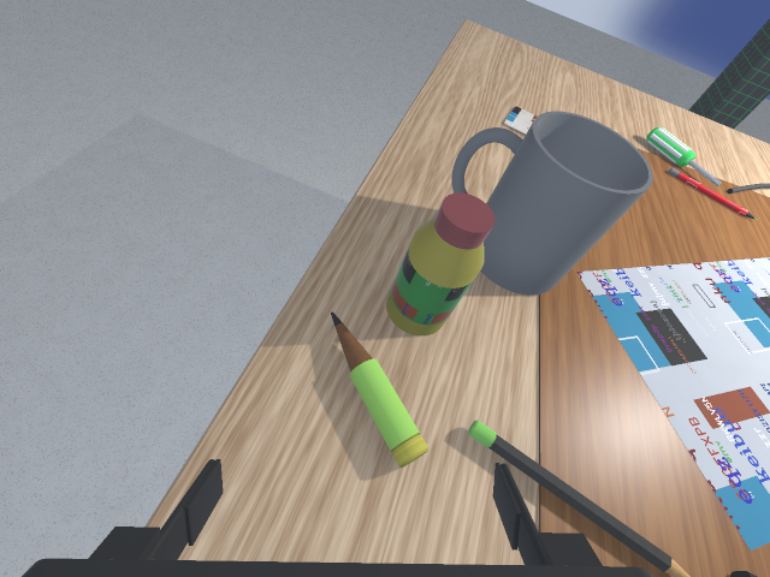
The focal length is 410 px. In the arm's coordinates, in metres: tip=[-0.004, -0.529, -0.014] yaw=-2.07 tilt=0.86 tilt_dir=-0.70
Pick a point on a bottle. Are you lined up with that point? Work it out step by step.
Bottle: at (439, 265)
Where the gripper would land if lowered straight down: (336, 502)
Error right in the picture: about 0.039 m
Error up in the picture: about 0.109 m
Picture right, in the arm's axes = (cos(yaw), sin(yaw)) = (cos(-2.07), sin(-2.07)) = (-0.479, -0.878)
Picture up, in the arm's axes = (-sin(yaw), cos(yaw)) = (0.878, -0.479)
Move = error right * picture right + error up * picture up = 0.039 * (-0.479, -0.878) + 0.109 * (0.878, -0.479) = (0.077, -0.086) m
Target = tip + move = (-0.004, -0.529) + (0.077, -0.086) = (0.073, -0.615) m
Length of the move = sqrt(0.077^2 + (-0.086)^2) = 0.115 m
Lined up (within 0.02 m)? 0.115 >= 0.02, so no
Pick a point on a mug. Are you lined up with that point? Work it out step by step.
Mug: at (554, 197)
Where the gripper would land if lowered straight down: (336, 502)
Error right in the picture: about 0.111 m
Error up in the picture: about 0.162 m
Picture right, in the arm's axes = (cos(yaw), sin(yaw)) = (cos(-2.07), sin(-2.07)) = (-0.479, -0.878)
Picture up, in the arm's axes = (-sin(yaw), cos(yaw)) = (0.878, -0.479)
Move = error right * picture right + error up * picture up = 0.111 * (-0.479, -0.878) + 0.162 * (0.878, -0.479) = (0.089, -0.175) m
Target = tip + move = (-0.004, -0.529) + (0.089, -0.175) = (0.085, -0.704) m
Length of the move = sqrt(0.089^2 + (-0.175)^2) = 0.196 m
Lined up (within 0.02 m)? 0.196 >= 0.02, so no
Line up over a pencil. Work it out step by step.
Pencil: at (575, 499)
Where the gripper would land if lowered straight down: (336, 502)
Error right in the picture: about 0.132 m
Error up in the picture: about 0.006 m
Picture right, in the arm's axes = (cos(yaw), sin(yaw)) = (cos(-2.07), sin(-2.07)) = (-0.479, -0.878)
Picture up, in the arm's axes = (-sin(yaw), cos(yaw)) = (0.878, -0.479)
Move = error right * picture right + error up * picture up = 0.132 * (-0.479, -0.878) + 0.006 * (0.878, -0.479) = (-0.058, -0.119) m
Target = tip + move = (-0.004, -0.529) + (-0.058, -0.119) = (-0.062, -0.648) m
Length of the move = sqrt((-0.058)^2 + (-0.119)^2) = 0.132 m
Lined up already (within 0.02 m)? 0.132 >= 0.02, so no
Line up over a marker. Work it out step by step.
Marker: at (381, 399)
Where the gripper would land if lowered straight down: (336, 502)
Error right in the picture: about 0.020 m
Error up in the picture: about 0.049 m
Picture right, in the arm's axes = (cos(yaw), sin(yaw)) = (cos(-2.07), sin(-2.07)) = (-0.479, -0.878)
Picture up, in the arm's axes = (-sin(yaw), cos(yaw)) = (0.878, -0.479)
Move = error right * picture right + error up * picture up = 0.020 * (-0.479, -0.878) + 0.049 * (0.878, -0.479) = (0.033, -0.041) m
Target = tip + move = (-0.004, -0.529) + (0.033, -0.041) = (0.029, -0.570) m
Length of the move = sqrt(0.033^2 + (-0.041)^2) = 0.053 m
Lined up already (within 0.02 m)? 0.053 >= 0.02, so no
